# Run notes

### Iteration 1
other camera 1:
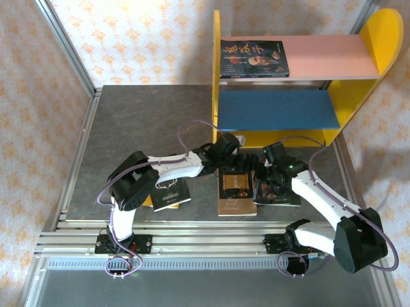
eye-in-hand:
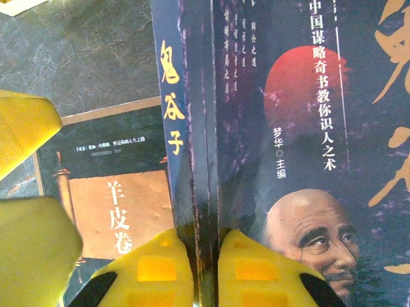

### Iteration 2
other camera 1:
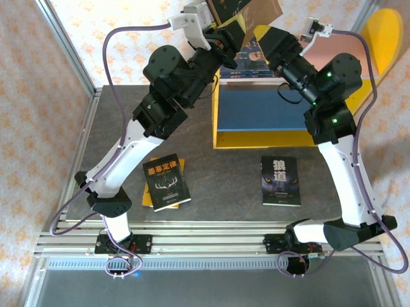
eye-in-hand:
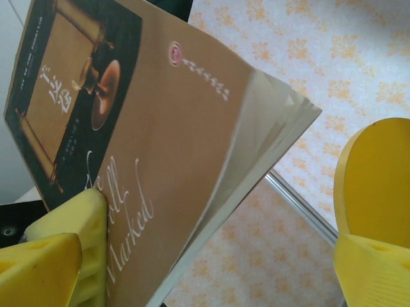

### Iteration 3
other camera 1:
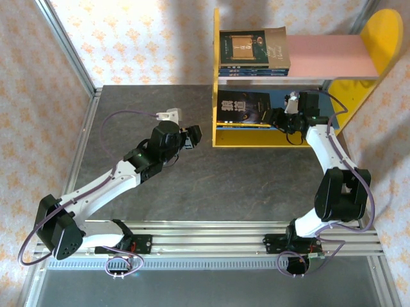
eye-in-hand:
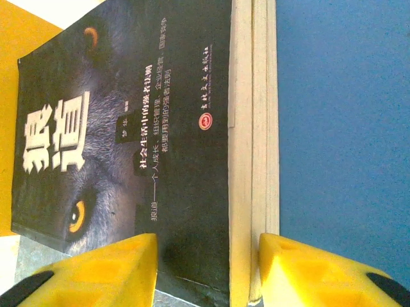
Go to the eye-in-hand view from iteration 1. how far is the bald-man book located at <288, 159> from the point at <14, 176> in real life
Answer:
0.231 m
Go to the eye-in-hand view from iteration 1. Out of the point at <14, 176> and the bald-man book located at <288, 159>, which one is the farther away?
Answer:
the point at <14, 176>
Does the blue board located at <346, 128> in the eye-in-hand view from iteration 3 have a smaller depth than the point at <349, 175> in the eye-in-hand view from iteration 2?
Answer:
yes
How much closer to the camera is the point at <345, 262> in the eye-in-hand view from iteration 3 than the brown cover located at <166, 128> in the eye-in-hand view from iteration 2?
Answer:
0.029 m
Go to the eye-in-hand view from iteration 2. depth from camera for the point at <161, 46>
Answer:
0.096 m
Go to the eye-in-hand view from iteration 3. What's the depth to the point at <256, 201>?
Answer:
0.096 m
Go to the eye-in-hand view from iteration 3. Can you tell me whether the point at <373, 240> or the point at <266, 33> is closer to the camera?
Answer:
the point at <373, 240>
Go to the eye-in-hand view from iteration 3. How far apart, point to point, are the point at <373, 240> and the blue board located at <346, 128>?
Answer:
0.044 m
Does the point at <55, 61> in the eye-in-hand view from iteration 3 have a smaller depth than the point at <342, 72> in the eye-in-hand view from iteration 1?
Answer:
no
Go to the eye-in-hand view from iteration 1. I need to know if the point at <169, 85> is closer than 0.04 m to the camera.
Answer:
no
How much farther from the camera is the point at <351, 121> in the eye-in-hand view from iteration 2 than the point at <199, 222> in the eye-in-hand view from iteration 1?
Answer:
0.484 m
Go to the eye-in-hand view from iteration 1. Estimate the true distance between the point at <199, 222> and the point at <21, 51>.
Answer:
0.218 m
